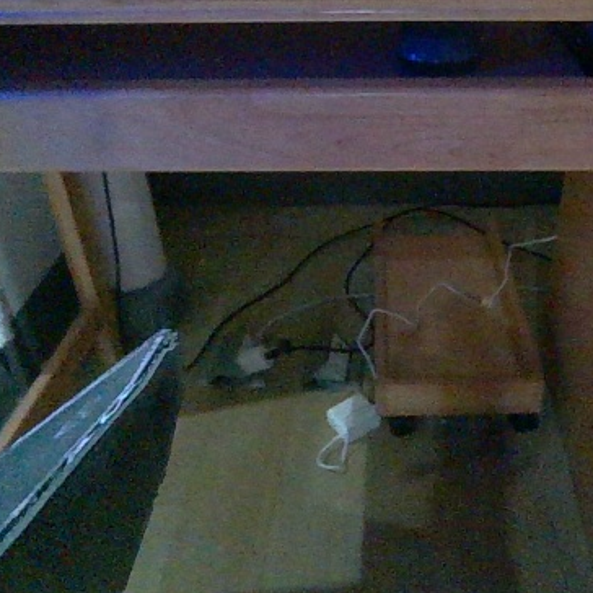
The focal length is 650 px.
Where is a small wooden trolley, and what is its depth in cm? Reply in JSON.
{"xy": [453, 336], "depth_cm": 106.6}
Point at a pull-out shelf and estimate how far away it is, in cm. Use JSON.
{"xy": [274, 122], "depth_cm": 34.8}
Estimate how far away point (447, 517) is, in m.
0.887
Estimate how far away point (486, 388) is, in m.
0.956
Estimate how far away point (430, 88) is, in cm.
34.0
